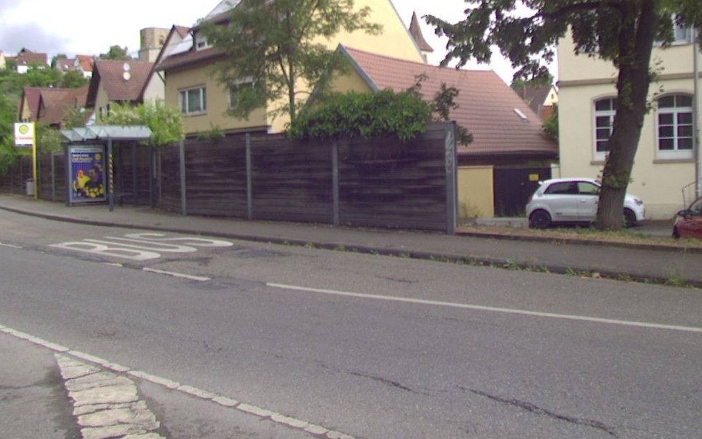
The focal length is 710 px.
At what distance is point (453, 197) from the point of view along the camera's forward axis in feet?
43.7

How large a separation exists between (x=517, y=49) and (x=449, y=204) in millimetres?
3840

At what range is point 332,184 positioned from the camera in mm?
15451

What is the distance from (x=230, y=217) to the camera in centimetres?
1809

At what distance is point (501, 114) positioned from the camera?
35.3 metres

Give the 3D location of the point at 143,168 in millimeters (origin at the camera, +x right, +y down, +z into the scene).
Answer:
(-7243, -1738, 24540)

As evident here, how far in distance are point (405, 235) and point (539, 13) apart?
6.53 metres

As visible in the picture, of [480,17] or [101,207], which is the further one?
[101,207]

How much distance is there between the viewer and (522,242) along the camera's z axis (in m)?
12.1

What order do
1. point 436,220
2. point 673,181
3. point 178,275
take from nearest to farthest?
point 178,275 < point 436,220 < point 673,181

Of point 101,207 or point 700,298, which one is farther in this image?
point 101,207

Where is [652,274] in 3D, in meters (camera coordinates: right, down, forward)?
(3.67, 0.64, 8.88)

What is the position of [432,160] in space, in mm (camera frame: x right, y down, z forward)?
(1545, -1101, 13564)

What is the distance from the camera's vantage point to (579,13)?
48.8 ft

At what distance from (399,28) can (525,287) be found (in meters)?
32.7

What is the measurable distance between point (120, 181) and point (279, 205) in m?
11.0

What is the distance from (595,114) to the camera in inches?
973

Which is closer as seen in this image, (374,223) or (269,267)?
(269,267)

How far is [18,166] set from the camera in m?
37.5

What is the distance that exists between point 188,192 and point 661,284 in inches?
539

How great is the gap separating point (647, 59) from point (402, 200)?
204 inches

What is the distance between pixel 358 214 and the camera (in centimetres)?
1499

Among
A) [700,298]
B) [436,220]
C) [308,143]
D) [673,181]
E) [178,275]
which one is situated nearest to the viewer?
[700,298]
